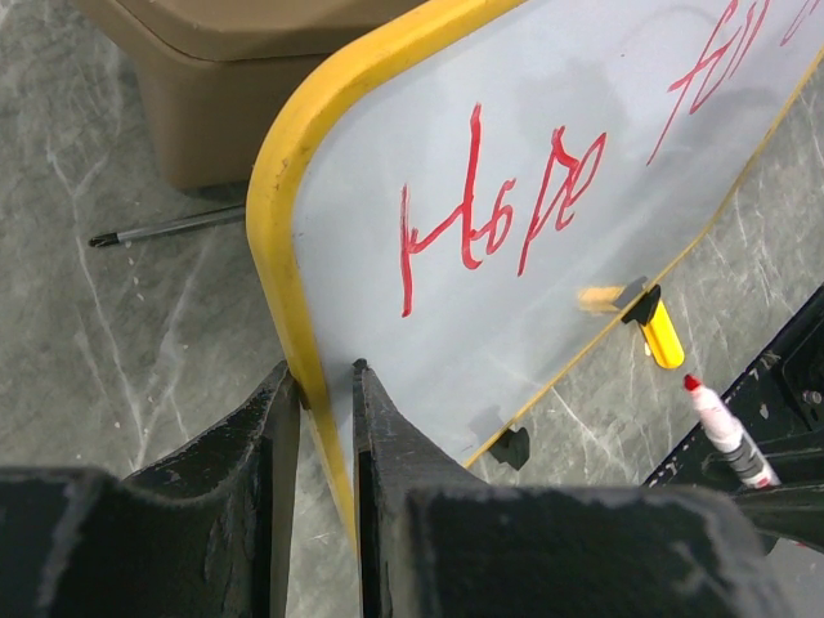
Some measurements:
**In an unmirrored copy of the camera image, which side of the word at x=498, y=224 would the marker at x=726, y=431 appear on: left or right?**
right

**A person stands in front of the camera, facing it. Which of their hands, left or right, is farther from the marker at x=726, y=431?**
right

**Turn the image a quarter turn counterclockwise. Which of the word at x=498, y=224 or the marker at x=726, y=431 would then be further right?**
the marker

